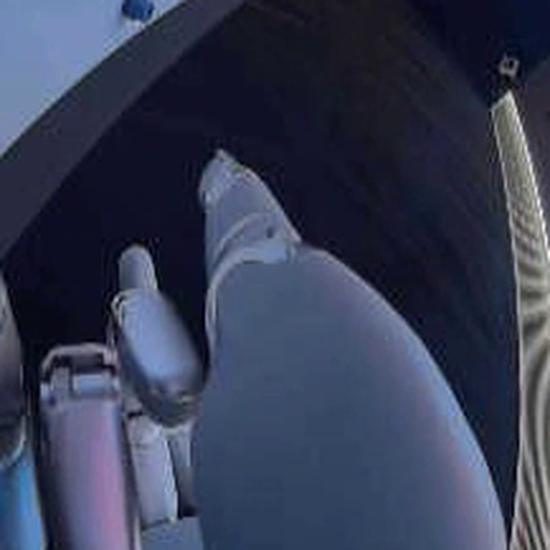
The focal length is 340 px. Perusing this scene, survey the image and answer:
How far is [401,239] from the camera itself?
1.15 meters

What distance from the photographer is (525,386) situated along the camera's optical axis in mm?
1341

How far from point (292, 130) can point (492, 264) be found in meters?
1.16

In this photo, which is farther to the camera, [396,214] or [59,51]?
[396,214]

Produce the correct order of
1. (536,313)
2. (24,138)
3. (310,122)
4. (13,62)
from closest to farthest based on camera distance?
1. (13,62)
2. (24,138)
3. (310,122)
4. (536,313)

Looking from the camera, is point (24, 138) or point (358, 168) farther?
point (358, 168)

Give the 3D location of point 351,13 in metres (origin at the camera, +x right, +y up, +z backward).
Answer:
(0.414, 1.087, -1.601)

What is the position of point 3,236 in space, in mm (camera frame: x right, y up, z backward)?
(-239, 33, -244)

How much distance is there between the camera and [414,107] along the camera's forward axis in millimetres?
1572

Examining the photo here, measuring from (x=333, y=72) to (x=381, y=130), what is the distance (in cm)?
26.4

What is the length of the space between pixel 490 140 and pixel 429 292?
163.3cm

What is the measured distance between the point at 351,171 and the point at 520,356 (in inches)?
45.24

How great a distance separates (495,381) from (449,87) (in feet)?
5.06

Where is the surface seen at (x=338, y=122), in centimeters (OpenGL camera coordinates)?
(22.9, 43.3, -118.0)

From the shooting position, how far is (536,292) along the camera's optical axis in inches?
59.85

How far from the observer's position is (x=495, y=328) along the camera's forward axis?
1.36 meters

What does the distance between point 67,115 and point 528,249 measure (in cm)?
215.5

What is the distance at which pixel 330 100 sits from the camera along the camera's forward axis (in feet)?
3.95

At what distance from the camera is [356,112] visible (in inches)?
49.64

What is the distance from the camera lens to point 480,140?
1996 mm

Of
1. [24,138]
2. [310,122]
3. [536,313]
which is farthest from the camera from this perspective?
[536,313]

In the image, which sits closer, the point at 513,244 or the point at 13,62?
the point at 13,62

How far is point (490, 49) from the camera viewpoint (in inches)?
91.48
